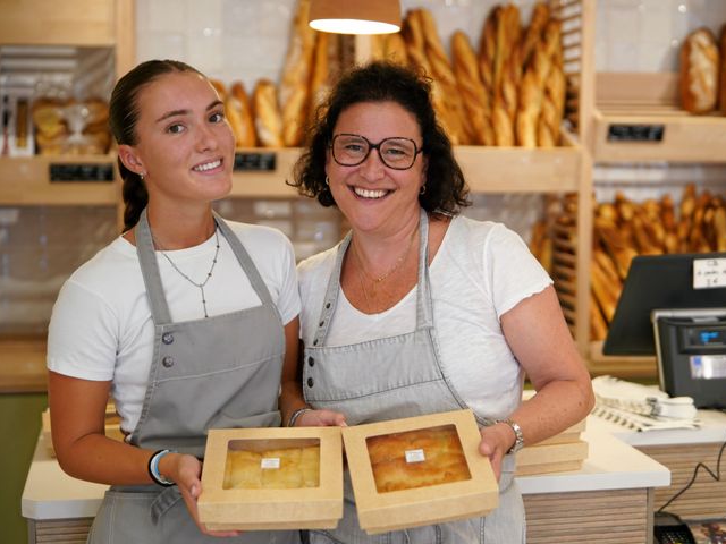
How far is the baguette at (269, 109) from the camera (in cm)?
350.6
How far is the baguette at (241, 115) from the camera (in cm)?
347.7
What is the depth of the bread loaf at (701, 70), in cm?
388.3
